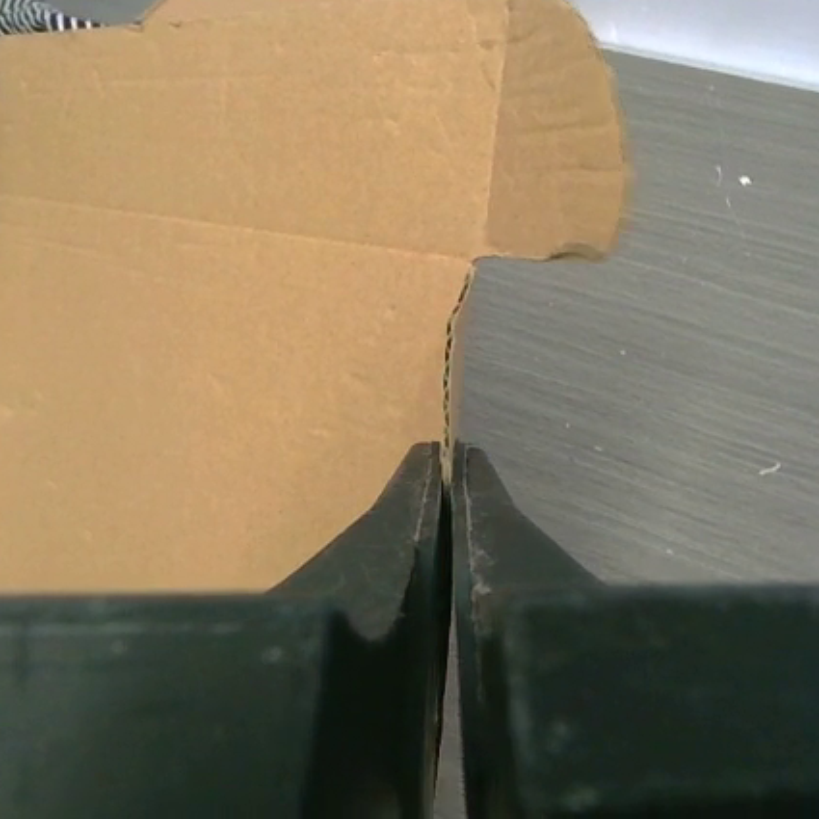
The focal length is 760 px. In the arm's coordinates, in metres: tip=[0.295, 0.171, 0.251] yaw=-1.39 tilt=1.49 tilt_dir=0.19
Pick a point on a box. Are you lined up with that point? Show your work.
Box: at (145, 365)
Spot straight below the gripper: (491, 707)
Gap right in the picture ~ -0.096 m
Gap up in the picture ~ 0.061 m
Picture right, in the arm's axes = (cos(yaw), sin(yaw)) = (cos(-1.39), sin(-1.39)) = (0.180, -0.984)
Picture up, in the arm's axes = (-sin(yaw), cos(yaw)) = (0.984, 0.180)
Move = gap right * picture right + gap up * picture up = -0.096 * (0.180, -0.984) + 0.061 * (0.984, 0.180) = (0.043, 0.105) m
Goal = tip + move = (0.295, 0.171) + (0.043, 0.105) = (0.338, 0.276) m
Length of the move = sqrt(0.043**2 + 0.105**2) = 0.113 m
Lined up (within 0.02 m)? 0.113 >= 0.02, so no
